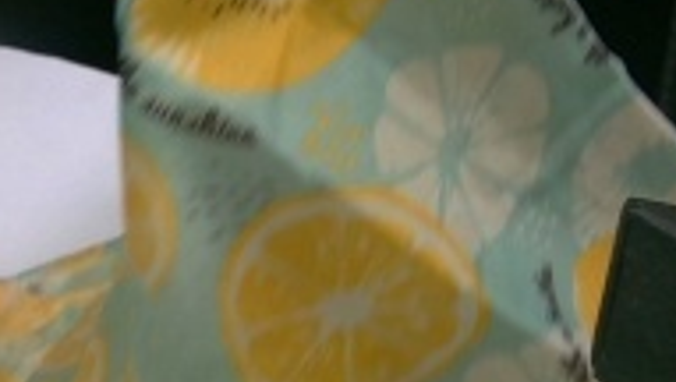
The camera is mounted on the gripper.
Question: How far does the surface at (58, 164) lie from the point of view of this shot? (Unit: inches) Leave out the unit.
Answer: 18.2

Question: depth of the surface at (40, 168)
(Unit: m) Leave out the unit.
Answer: 0.455

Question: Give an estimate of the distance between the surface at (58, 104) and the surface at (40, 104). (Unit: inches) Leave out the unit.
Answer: 0.5

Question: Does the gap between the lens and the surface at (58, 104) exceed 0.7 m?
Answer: no

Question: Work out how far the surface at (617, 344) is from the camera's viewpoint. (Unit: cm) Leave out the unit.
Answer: 9.7

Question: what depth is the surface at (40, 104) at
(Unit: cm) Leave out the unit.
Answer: 51.4

